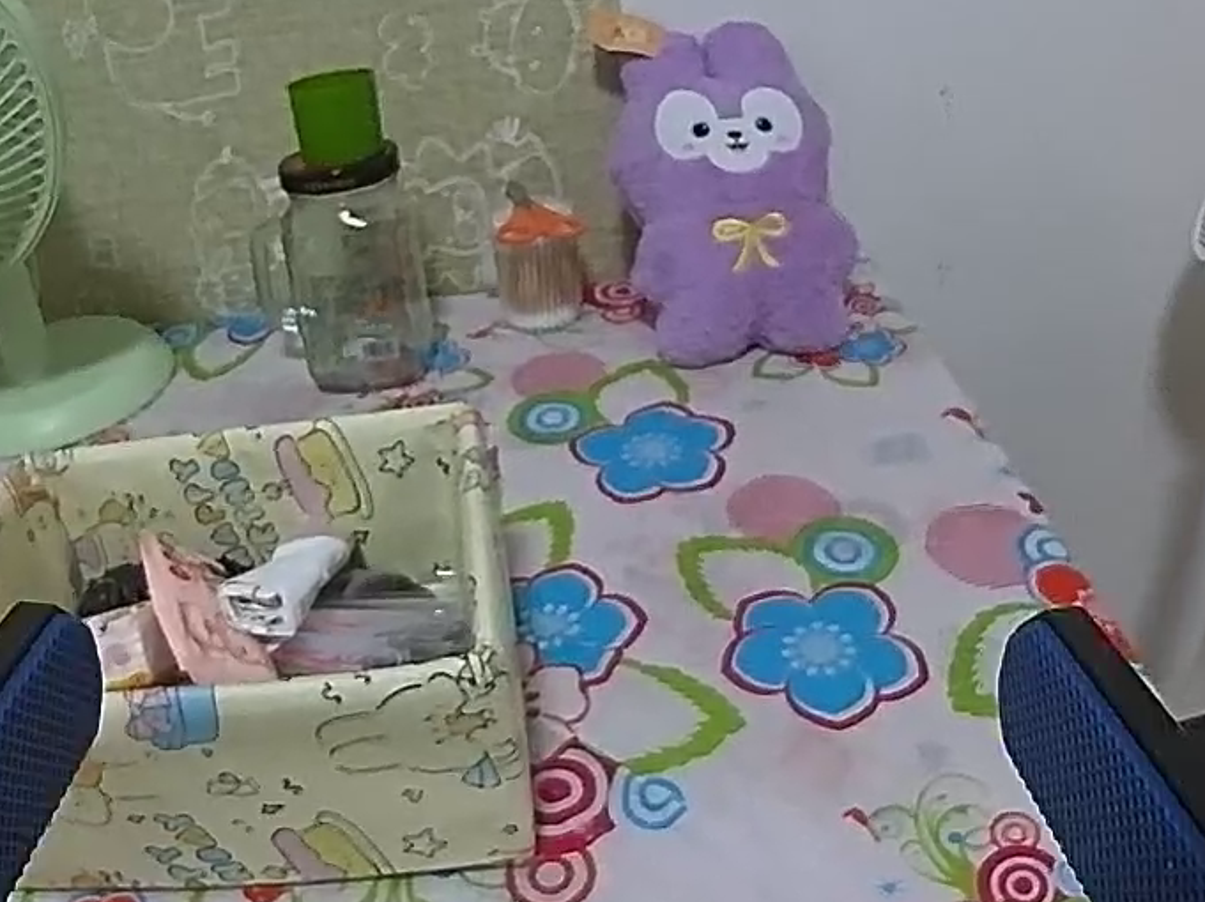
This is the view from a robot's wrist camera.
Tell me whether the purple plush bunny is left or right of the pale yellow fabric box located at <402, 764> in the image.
right

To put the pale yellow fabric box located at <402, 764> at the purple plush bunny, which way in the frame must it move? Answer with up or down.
up

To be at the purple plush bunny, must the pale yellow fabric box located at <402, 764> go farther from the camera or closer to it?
farther

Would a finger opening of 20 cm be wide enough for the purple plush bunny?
yes

